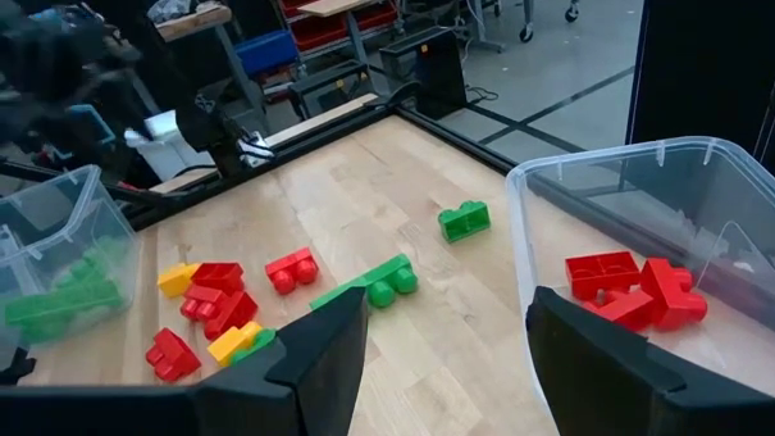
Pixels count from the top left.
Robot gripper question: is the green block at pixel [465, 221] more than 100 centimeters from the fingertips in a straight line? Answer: no
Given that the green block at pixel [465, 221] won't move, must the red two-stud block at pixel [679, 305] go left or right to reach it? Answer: left
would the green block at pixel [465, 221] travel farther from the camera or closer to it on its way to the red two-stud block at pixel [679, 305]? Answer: closer
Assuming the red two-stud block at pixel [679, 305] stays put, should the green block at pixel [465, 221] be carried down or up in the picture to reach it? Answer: down
